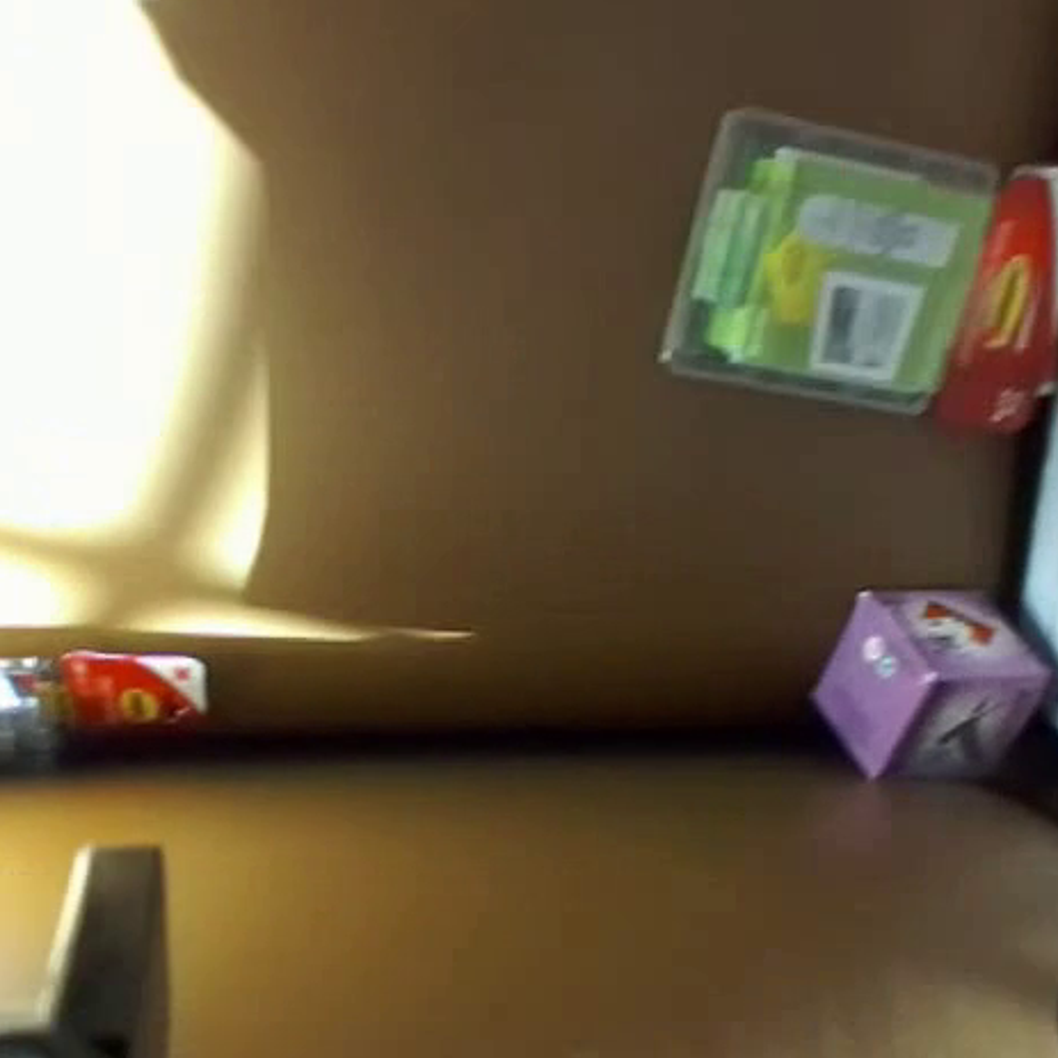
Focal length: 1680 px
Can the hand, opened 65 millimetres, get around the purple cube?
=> nope
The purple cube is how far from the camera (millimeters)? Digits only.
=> 703
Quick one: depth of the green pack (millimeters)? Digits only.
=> 661
